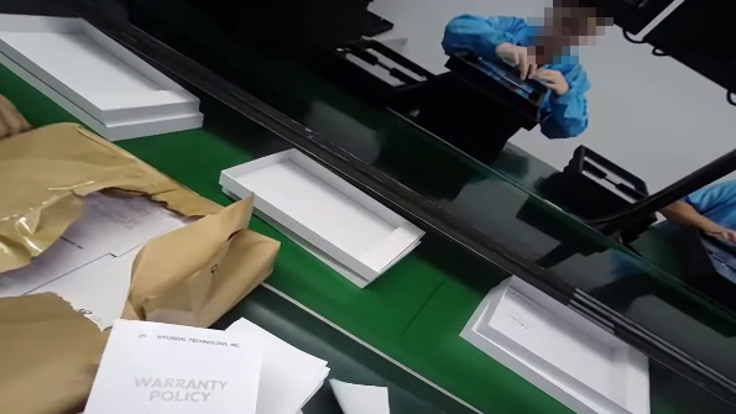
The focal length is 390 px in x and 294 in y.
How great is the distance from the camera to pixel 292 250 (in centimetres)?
64.1

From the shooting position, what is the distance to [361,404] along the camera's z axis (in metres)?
0.393

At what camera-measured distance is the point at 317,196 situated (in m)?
0.675

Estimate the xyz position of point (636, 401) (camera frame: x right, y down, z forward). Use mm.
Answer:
(430, 405, 556)

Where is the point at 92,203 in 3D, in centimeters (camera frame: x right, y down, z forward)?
(-31.4, -0.5, 43.7)

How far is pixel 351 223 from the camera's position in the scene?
0.640 m

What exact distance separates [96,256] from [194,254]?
15.0cm

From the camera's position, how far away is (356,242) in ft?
1.960

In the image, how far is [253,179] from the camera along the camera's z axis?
0.650 m

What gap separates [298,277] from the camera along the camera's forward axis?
61.1 centimetres

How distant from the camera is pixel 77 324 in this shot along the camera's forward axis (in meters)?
0.296

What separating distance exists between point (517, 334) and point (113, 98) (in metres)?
0.799

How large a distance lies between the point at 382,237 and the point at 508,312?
0.275 meters

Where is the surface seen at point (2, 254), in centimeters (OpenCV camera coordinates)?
(-29.4, 4.8, 29.1)

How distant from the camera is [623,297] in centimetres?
168.1

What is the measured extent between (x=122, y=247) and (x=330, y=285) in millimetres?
319
